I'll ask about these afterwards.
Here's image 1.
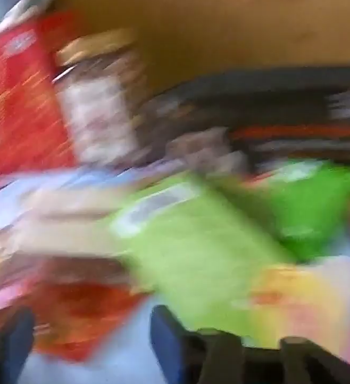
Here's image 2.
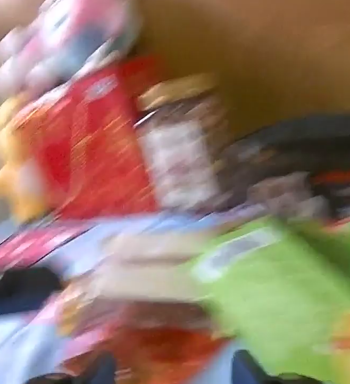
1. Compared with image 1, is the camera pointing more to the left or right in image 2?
left
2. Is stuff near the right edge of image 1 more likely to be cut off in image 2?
yes
